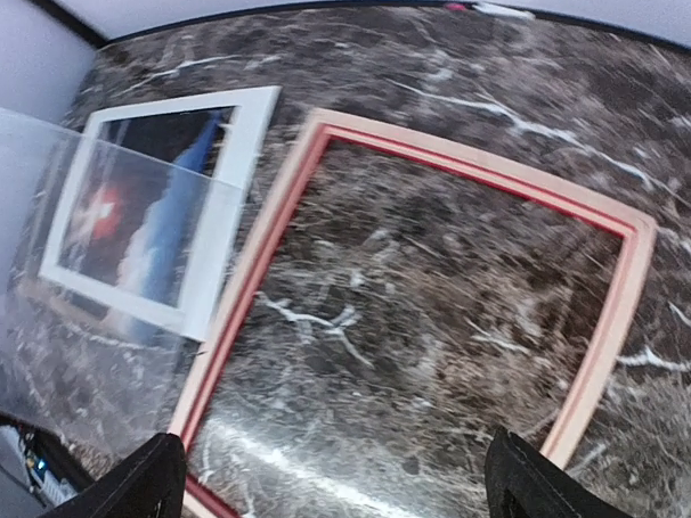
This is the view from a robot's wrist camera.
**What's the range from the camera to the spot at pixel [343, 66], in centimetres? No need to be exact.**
roughly 40 centimetres

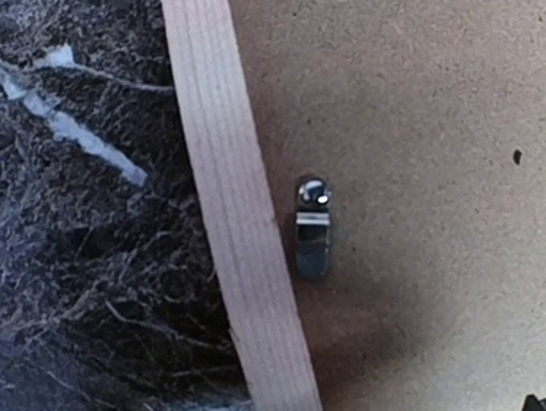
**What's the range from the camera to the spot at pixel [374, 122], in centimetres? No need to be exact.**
roughly 12 centimetres

